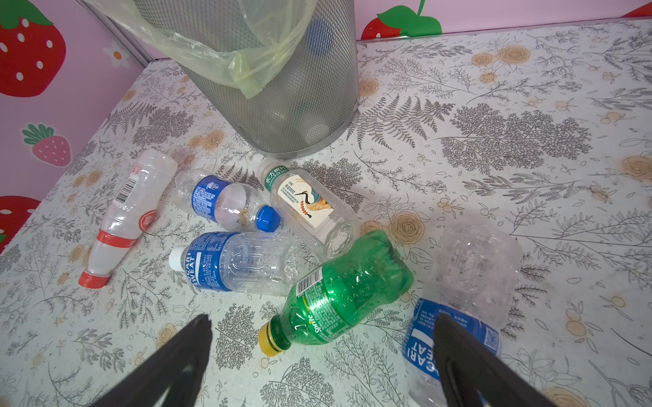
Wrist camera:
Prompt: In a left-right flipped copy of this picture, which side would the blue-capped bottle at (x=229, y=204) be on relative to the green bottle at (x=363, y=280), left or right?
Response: right

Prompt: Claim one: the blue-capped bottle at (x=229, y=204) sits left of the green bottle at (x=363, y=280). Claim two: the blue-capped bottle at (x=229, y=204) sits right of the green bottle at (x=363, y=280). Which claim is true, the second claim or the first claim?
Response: the first claim

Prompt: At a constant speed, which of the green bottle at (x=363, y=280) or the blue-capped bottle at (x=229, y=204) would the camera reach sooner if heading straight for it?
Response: the green bottle

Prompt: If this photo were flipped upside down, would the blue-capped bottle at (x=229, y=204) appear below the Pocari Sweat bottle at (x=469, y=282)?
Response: yes

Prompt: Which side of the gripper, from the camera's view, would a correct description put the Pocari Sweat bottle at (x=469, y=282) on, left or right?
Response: right

